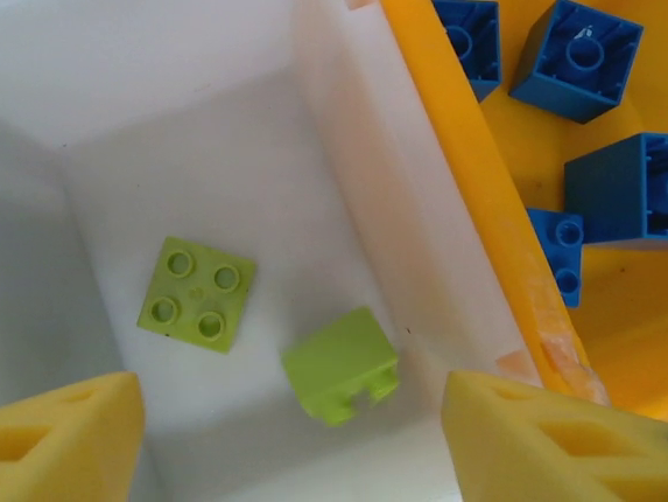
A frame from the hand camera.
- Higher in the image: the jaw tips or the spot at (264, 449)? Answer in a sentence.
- The jaw tips are higher in the image.
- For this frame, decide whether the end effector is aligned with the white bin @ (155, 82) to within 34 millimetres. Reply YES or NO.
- NO.
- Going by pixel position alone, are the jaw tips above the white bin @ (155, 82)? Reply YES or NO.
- NO.
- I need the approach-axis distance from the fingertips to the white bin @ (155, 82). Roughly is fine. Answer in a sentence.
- Moving straight along its axis, the tool tip reaches the level of the white bin @ (155, 82) after 97 millimetres.
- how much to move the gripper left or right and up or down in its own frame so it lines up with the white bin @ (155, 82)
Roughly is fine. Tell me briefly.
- Shift 47 millimetres left and 47 millimetres up.
